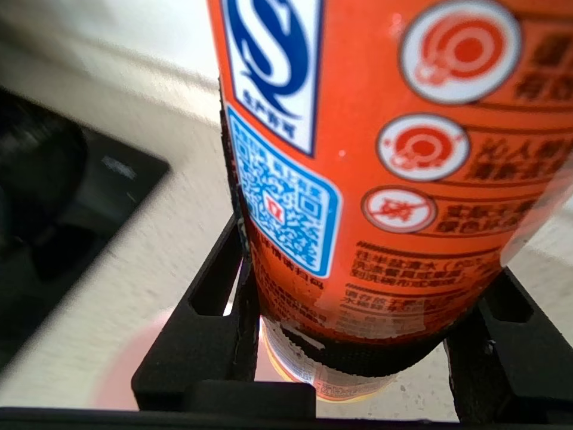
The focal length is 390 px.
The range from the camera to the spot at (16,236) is 0.32 m.
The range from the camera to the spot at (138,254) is 0.30 m.
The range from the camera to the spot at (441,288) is 0.07 m.
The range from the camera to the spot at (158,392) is 0.07 m.
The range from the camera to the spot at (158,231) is 0.31 m.
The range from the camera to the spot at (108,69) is 0.40 m.
